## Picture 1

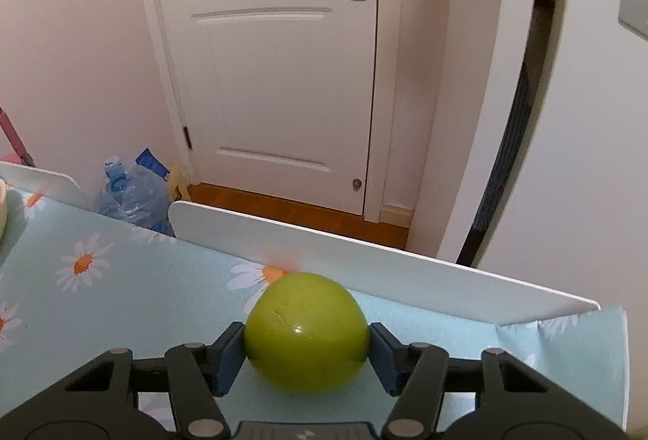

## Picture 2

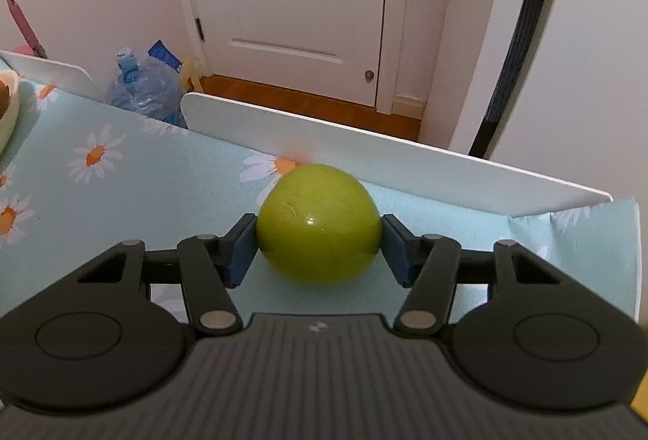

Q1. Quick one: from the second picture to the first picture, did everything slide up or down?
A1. Down.

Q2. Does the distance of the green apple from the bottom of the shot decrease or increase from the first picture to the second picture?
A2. Increase.

